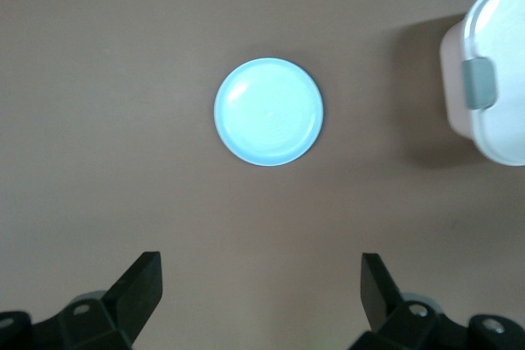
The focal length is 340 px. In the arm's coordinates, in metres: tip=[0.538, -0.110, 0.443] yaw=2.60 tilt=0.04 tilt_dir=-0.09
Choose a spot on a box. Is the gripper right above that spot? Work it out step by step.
Box: pixel (515, 72)
Spot straight below the gripper: (286, 152)
Gap right in the image ~ 0.300 m
Gap up in the image ~ 0.120 m
Image right, in the arm's axes = (cos(yaw), sin(yaw)) = (cos(2.60), sin(2.60)) = (-0.857, 0.516)
Image up, in the arm's axes = (-sin(yaw), cos(yaw)) = (-0.516, -0.857)
Move = gap right * image right + gap up * image up = 0.300 * (-0.857, 0.516) + 0.120 * (-0.516, -0.857) = (-0.319, 0.052) m
New position = tip + move = (0.538, -0.110) + (-0.319, 0.052) = (0.219, -0.058) m
Length of the move = sqrt((-0.319)**2 + 0.052**2) = 0.323 m
Lined up (within 0.02 m)? 0.323 >= 0.02, so no
